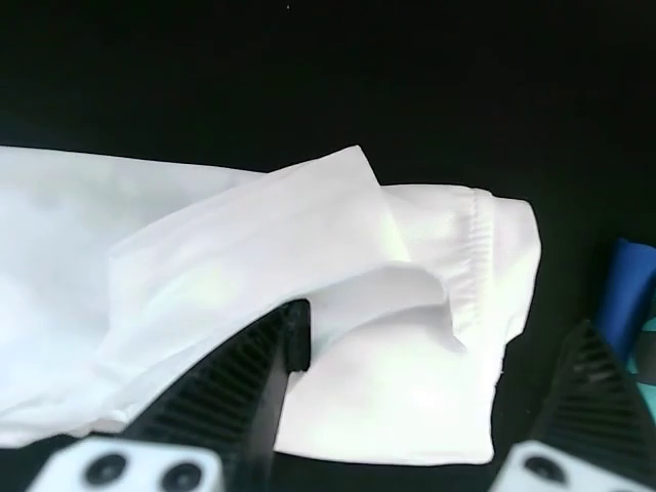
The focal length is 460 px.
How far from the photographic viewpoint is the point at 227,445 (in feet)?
0.269

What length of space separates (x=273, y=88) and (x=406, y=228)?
0.303 feet

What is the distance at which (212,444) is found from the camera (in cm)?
8.2

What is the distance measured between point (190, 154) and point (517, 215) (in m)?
0.142

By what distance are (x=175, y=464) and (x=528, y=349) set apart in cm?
17.4

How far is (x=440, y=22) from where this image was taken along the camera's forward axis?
0.215 meters

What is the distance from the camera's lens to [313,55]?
21.5 centimetres

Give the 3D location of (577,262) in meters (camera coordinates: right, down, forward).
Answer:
(0.112, 0.010, 0.206)

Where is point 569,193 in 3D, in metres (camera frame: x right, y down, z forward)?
(0.110, -0.021, 0.209)

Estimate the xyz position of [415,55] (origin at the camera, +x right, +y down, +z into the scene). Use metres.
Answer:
(0.042, -0.084, 0.215)

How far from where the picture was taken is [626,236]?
8.14 inches

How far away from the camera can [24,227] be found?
0.651 ft

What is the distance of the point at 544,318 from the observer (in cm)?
20.5

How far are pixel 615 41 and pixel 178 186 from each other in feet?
0.686

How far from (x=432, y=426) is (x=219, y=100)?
0.165 metres

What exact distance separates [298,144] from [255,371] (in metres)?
0.131

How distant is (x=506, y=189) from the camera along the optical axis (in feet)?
0.689

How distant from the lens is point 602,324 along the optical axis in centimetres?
19.6
